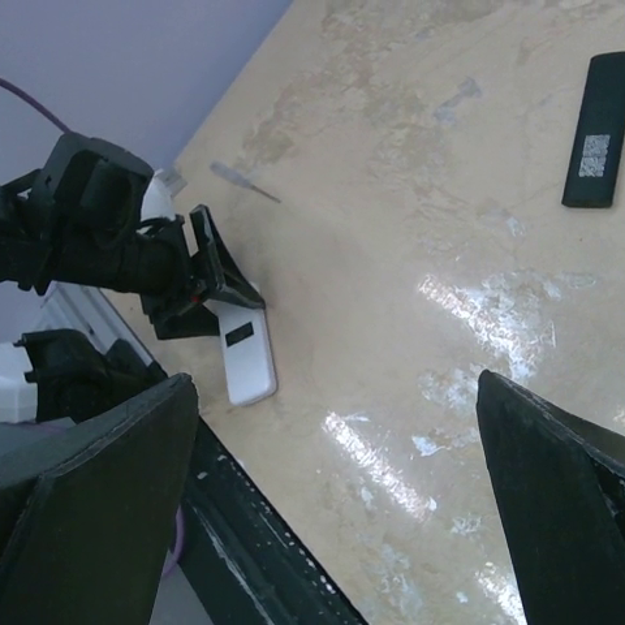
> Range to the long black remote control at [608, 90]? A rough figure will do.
Somewhere near 0.45 m.
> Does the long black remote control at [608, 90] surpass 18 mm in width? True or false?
True.
